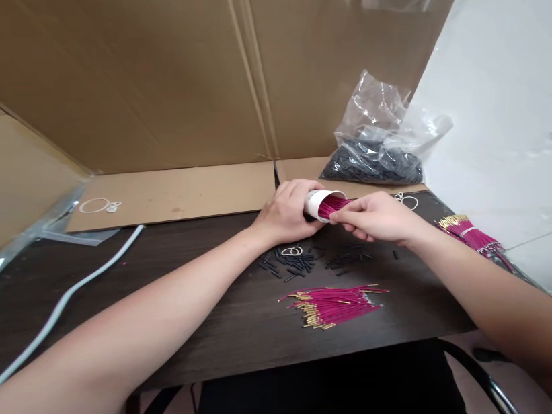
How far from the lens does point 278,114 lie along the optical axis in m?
0.450

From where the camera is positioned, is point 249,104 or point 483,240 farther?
point 249,104

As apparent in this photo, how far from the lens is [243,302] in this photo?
0.310 meters

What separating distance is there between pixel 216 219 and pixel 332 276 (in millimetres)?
255

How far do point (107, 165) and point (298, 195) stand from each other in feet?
1.469

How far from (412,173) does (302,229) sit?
28.6 cm

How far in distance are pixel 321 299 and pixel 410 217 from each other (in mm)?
188

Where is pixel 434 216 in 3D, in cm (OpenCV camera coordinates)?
(32.7, 2.5, 38.6)

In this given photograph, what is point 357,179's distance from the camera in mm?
435

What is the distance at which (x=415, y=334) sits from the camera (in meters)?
0.232

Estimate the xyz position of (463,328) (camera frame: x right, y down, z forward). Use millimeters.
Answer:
(245, 213, 225)

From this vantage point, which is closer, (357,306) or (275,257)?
(357,306)

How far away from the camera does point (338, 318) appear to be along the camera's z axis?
260mm

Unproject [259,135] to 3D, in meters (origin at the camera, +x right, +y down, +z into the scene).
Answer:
(-0.031, -0.202, 0.494)

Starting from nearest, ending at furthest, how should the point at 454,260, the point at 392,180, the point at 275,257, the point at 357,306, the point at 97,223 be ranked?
the point at 454,260 → the point at 357,306 → the point at 275,257 → the point at 392,180 → the point at 97,223

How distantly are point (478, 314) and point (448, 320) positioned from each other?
0.051 metres

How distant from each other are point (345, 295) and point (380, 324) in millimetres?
64

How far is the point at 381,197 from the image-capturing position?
26.5 cm

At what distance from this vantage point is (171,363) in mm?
265

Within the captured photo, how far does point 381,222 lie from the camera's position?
9.26 inches

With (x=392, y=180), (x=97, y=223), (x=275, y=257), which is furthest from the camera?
(x=97, y=223)

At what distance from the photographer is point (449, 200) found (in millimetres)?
375

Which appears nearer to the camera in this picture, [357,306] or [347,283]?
[357,306]
